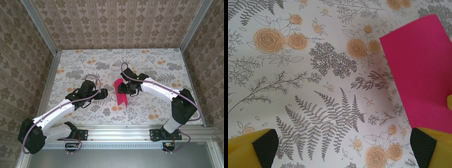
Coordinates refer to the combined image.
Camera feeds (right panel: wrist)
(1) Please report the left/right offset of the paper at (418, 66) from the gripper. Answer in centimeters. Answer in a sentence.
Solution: The arm's lateral step to align the jaws with the paper at (418, 66) is 10 centimeters right.
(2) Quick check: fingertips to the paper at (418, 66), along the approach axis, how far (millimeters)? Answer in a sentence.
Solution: The approach depth from the fingertips to the paper at (418, 66) is about 101 millimeters.
